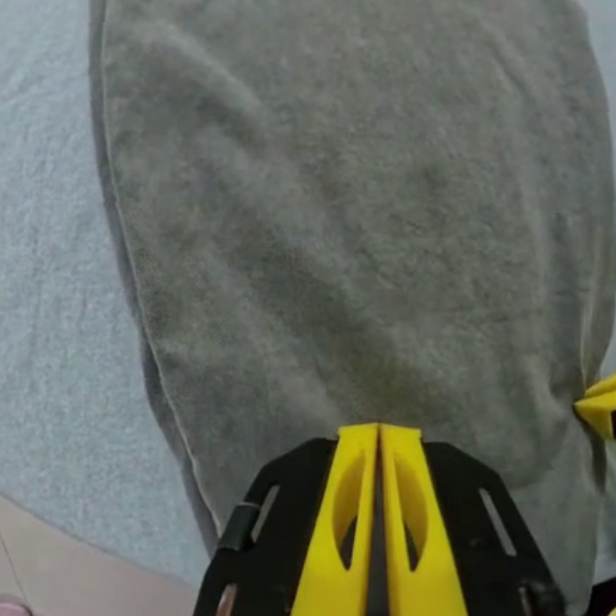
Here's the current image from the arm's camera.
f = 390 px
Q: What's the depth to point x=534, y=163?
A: approximately 26.2 cm
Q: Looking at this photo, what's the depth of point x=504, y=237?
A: approximately 25.7 cm
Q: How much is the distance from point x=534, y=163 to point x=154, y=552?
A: approximately 37.2 cm
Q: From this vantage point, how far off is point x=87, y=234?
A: approximately 21.8 cm
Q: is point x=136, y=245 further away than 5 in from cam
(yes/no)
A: yes
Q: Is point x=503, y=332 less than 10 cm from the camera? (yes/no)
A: no
